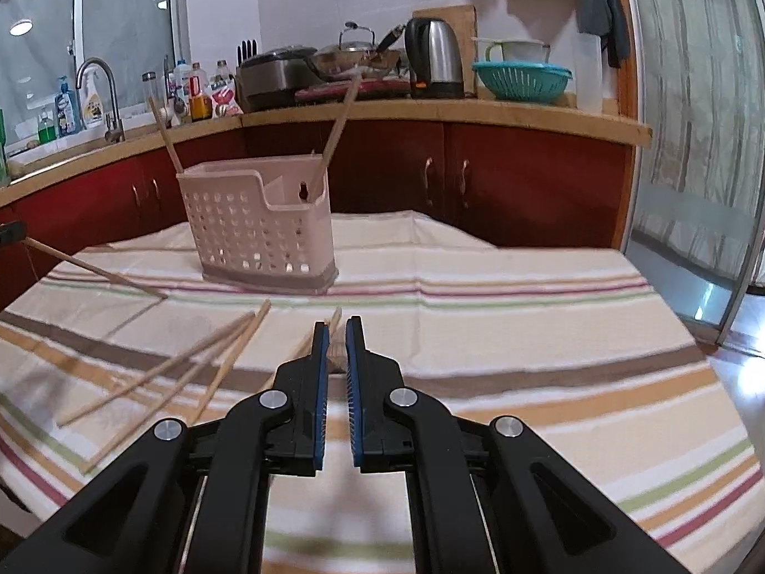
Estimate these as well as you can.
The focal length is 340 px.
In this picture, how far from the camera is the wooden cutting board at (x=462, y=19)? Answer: 0.937 m.
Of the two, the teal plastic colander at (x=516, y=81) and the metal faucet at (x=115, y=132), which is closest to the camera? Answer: The teal plastic colander.
